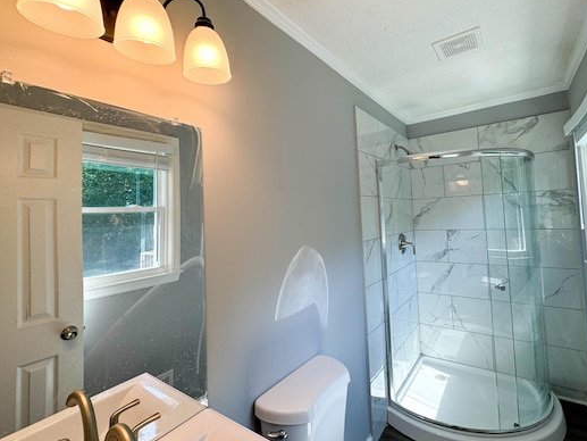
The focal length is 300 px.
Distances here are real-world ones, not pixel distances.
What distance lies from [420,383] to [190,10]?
2.96 m

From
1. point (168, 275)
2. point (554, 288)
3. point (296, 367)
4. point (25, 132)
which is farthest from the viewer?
point (554, 288)

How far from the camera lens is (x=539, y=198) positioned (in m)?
2.38

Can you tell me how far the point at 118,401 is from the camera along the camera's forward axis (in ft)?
2.80

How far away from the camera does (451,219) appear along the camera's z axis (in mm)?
2700

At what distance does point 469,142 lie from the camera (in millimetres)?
2698

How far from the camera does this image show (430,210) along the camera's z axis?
281cm

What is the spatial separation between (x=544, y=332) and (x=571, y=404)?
0.56 metres

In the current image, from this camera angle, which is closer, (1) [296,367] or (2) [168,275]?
(2) [168,275]

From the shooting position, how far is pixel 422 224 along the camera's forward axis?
9.37 ft

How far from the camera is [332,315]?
171 centimetres

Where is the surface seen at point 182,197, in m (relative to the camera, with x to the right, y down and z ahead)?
(-0.36, -0.08, 1.00)

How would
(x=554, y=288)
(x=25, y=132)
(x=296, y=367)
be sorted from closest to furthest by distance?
(x=25, y=132)
(x=296, y=367)
(x=554, y=288)

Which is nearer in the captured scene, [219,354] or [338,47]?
[219,354]

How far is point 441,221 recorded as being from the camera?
276cm

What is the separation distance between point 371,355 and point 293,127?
1604 mm

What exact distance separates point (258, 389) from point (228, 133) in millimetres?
1015

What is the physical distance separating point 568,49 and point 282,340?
7.93 feet

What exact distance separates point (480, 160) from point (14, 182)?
280 centimetres

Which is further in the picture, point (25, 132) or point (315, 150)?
point (315, 150)

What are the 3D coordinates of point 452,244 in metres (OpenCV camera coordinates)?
(1.47, 0.22, 2.70)

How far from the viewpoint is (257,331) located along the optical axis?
4.08ft

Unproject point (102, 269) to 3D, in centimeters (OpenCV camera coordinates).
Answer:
(-50, 13, 83)
